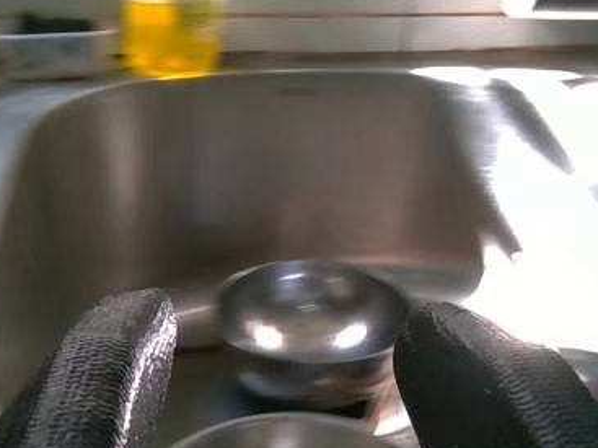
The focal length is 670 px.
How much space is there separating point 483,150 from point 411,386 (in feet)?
1.630

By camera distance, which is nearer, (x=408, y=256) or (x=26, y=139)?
(x=26, y=139)

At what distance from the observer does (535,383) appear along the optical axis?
0.239ft

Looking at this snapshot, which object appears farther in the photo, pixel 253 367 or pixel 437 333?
pixel 253 367

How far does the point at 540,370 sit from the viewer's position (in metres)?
0.075

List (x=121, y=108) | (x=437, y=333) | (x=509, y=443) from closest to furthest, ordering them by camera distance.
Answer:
1. (x=509, y=443)
2. (x=437, y=333)
3. (x=121, y=108)

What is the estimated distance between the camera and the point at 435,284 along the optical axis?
0.595 m

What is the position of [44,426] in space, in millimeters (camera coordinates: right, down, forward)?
(-24, 19, 60)

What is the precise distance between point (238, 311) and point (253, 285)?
3.0 cm

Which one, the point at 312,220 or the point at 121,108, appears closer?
the point at 121,108

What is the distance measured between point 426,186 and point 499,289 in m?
0.111

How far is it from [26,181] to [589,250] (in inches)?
16.59

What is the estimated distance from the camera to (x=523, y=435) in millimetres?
67

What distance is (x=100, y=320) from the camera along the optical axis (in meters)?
0.081

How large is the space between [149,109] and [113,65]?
0.053 m

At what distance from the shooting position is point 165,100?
0.503m

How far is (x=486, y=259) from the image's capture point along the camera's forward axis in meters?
0.596

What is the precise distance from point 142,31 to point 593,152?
35.6 cm

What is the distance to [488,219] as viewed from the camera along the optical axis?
1.919 ft

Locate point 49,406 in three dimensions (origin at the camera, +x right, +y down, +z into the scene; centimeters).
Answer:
(-2.5, 1.8, 6.3)

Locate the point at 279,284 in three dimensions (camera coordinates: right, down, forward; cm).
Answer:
(-1.6, 4.8, 52.1)

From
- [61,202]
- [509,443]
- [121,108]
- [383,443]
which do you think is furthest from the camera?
[121,108]

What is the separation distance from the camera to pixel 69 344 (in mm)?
74
